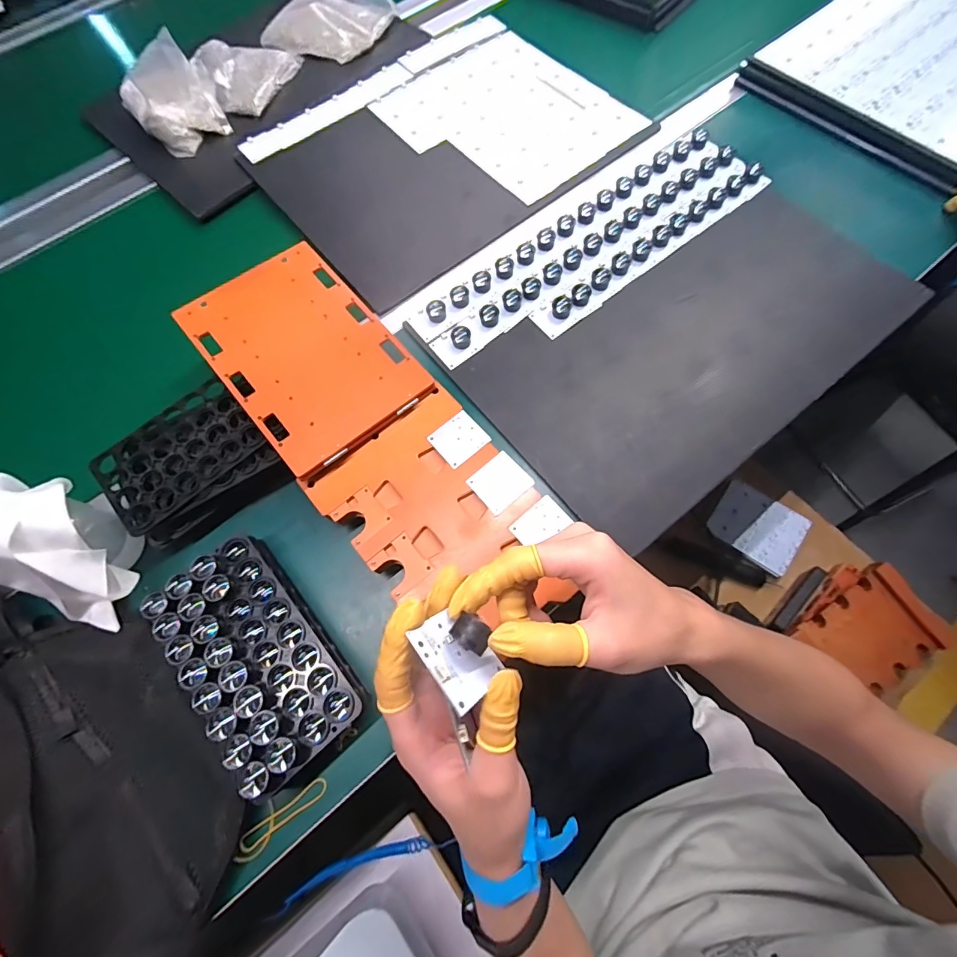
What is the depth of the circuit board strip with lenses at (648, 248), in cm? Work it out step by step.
Endpoints: (536, 325), (758, 164)
Physical span ≈ 33.4 cm
Span in the image = sqrt((758 - 536)^2 + (325 - 164)^2) = 274 px
Focal length ≈ 430 px
Distance from the camera = focal length * physical span / span in the image = 430 * 33.4 / 274 = 52.4 cm
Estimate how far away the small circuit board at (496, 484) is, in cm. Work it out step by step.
Endpoints: (480, 499), (519, 466)
Physical span ≈ 4.9 cm
Span in the image = sqrt((519 - 480)^2 + (499 - 466)^2) = 51 px
Distance from the camera = focal length * physical span / span in the image = 430 * 4.9 / 51 = 41.3 cm
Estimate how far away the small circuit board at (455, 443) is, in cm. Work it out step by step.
Endpoints: (439, 454), (478, 423)
Physical span ≈ 4.9 cm
Span in the image = sqrt((478 - 439)^2 + (454 - 423)^2) = 50 px
Distance from the camera = focal length * physical span / span in the image = 430 * 4.9 / 50 = 42.1 cm
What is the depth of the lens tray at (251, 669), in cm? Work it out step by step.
Endpoints: (188, 568), (315, 759)
Physical span ≈ 19.5 cm
Span in the image = sqrt((315 - 188)^2 + (759 - 568)^2) = 229 px
Distance from the camera = focal length * physical span / span in the image = 430 * 19.5 / 229 = 36.6 cm
